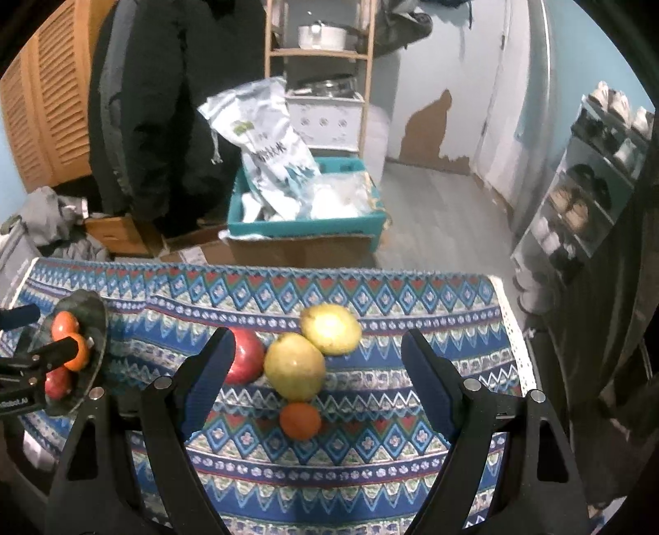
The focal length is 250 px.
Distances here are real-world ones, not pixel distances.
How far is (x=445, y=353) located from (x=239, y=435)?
296mm

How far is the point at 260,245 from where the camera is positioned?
0.553m

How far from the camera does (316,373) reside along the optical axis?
25.8cm

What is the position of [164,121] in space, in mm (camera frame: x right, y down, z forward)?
(-351, -330, 431)

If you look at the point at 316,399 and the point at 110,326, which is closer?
the point at 316,399

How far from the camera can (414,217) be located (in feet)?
3.773

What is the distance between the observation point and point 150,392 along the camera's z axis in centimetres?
6.4

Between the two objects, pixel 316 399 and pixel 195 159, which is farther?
pixel 195 159

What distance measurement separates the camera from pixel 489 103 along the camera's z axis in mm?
1121

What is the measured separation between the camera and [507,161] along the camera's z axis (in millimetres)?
1188

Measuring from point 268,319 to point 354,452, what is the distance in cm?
21.5

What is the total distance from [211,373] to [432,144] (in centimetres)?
177.1

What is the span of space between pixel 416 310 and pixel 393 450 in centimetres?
20.6

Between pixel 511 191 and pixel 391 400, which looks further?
pixel 511 191

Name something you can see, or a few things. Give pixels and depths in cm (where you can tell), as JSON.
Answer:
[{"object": "wooden shelf", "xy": [321, 54], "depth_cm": 52.4}, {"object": "bowl", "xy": [97, 329]}, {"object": "pear", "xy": [295, 366], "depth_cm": 25.4}, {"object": "apple", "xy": [246, 357], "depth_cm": 25.9}]

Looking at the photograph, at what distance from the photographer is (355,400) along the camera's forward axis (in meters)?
0.286

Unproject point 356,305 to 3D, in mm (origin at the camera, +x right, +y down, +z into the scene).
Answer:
(54, 57, 366)

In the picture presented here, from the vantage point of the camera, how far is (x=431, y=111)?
4.108ft
